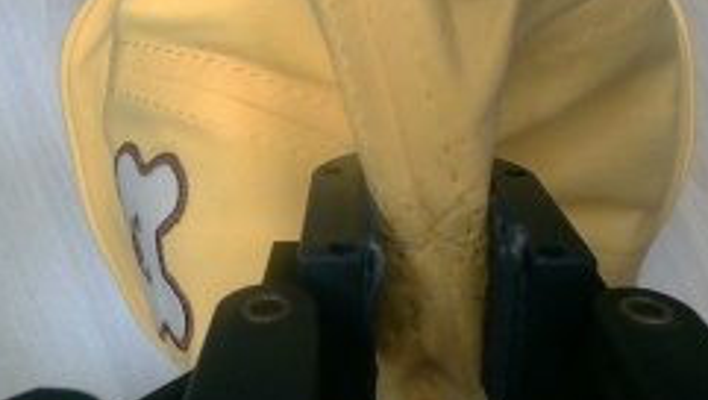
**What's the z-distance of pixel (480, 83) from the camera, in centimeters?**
9.3 cm

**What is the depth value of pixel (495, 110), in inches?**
3.7 in

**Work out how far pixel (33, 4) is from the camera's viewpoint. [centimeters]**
32.8 cm

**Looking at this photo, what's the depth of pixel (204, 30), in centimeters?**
12.1 cm

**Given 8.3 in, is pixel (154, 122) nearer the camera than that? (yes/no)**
Yes

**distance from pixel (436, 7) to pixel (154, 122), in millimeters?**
66 mm

